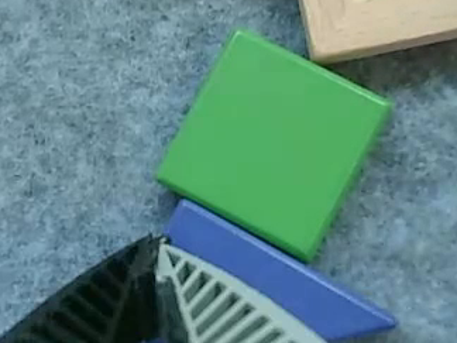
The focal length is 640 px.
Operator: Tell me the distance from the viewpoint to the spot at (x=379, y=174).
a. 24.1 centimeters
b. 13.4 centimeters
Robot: b
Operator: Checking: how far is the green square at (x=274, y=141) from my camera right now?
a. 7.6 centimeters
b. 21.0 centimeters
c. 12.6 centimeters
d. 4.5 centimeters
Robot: c
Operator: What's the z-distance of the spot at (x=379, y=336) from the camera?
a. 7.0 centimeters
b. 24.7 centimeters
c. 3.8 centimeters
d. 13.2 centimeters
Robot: d
